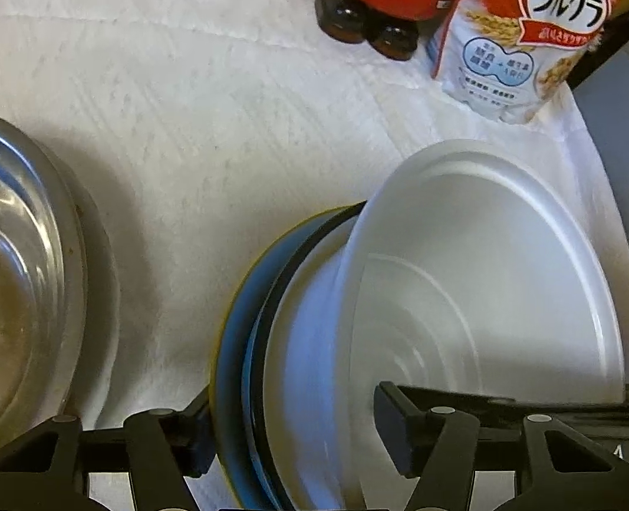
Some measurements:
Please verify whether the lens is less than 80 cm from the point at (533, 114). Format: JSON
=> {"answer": true}
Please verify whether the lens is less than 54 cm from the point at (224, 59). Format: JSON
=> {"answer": true}
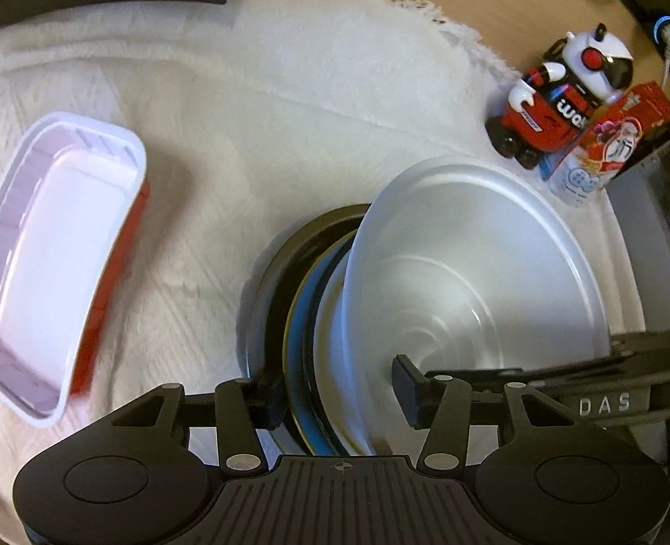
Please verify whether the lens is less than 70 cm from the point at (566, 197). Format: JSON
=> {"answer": true}
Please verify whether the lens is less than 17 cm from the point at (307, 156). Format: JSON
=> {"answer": false}
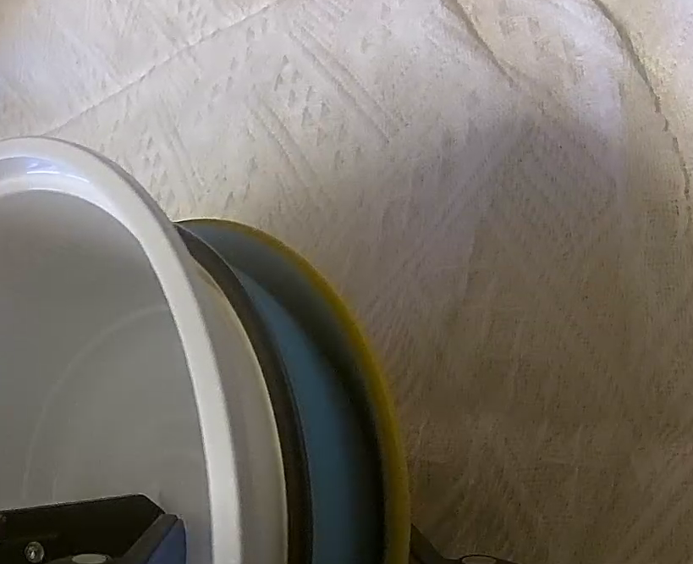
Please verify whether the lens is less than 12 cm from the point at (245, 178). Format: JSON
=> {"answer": false}
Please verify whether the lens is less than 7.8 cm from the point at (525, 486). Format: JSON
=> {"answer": false}
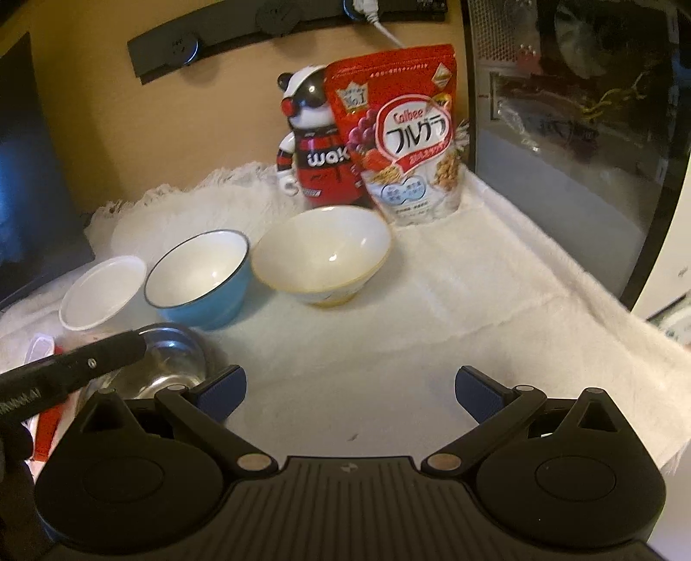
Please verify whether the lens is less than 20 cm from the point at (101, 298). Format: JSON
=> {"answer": false}
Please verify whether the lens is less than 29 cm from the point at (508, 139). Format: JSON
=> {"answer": false}
